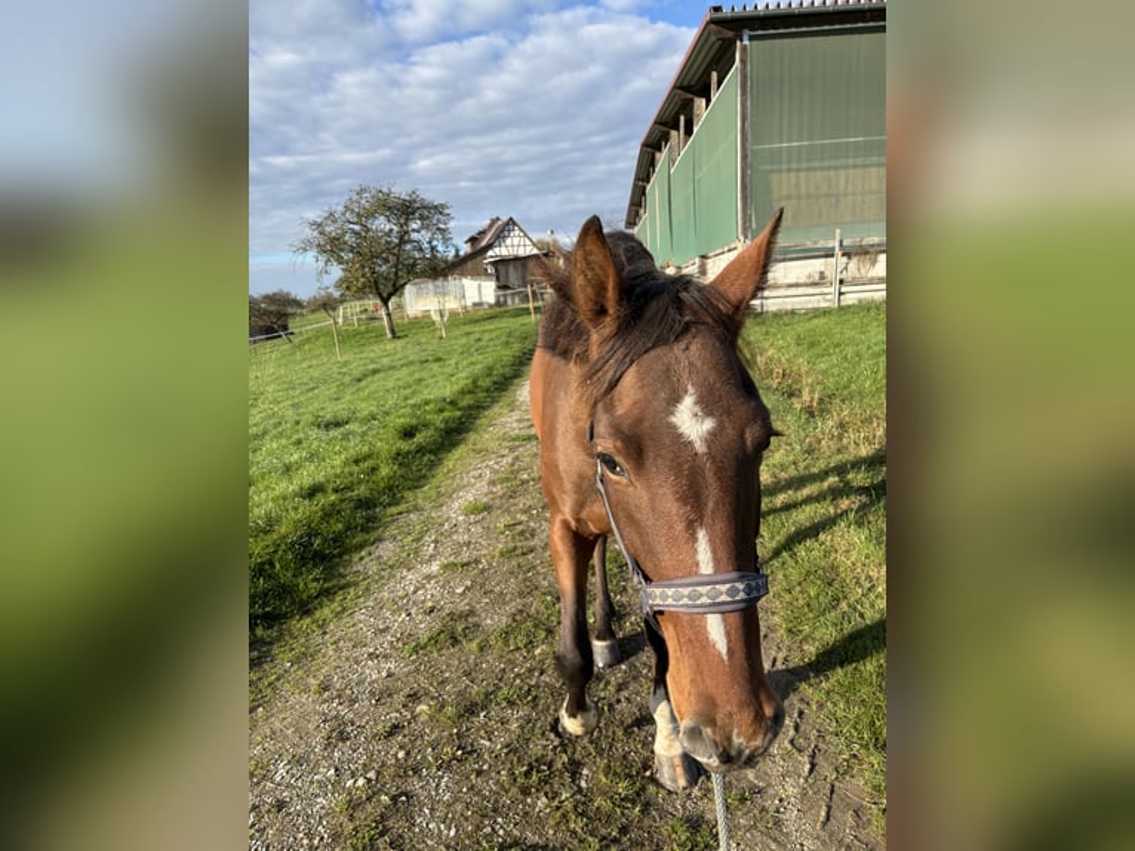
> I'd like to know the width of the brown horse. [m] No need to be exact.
0.5 meters or so.
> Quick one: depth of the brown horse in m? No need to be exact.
1.5 meters.
